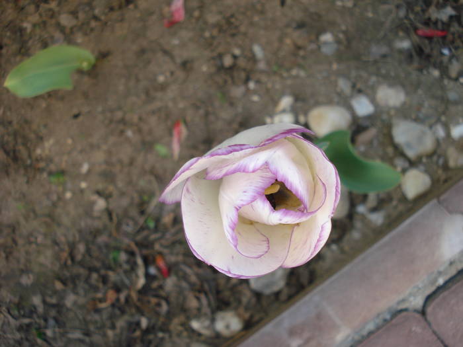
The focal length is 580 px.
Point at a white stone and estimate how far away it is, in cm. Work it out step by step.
Pixel: (329, 119)
Edge pixels: (307, 121), (351, 117)
Apparent span = √((351 − 307)² + (121 − 117)²) = 44 px
Real span ≈ 3.8 cm
Distance from the camera = focal length × real span ÷ apparent span = 580 × 3.8 ÷ 44 = 50.1 cm
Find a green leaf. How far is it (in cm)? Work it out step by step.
Pixel: (48, 71)
Edge pixels: (6, 87), (91, 53)
Apparent span = √((91 − 6)² + (87 − 53)²) = 92 px
Real span ≈ 7.3 cm
Distance from the camera = focal length × real span ÷ apparent span = 580 × 7.3 ÷ 92 = 46.0 cm
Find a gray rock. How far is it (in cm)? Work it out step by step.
Pixel: (413, 138)
Edge pixels: (392, 125), (433, 151)
Apparent span = √((433 − 392)² + (151 − 125)²) = 49 px
Real span ≈ 4.2 cm
Distance from the camera = focal length × real span ÷ apparent span = 580 × 4.2 ÷ 49 = 49.7 cm
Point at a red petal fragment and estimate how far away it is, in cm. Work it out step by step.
Pixel: (178, 137)
Edge pixels: (174, 159), (180, 120)
Apparent span = √((180 − 174)² + (159 − 120)²) = 39 px
Real span ≈ 3.4 cm
Distance from the camera = focal length × real span ÷ apparent span = 580 × 3.4 ÷ 39 = 50.6 cm
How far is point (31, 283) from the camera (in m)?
0.497
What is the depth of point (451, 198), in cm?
46.8
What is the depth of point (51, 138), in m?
0.507
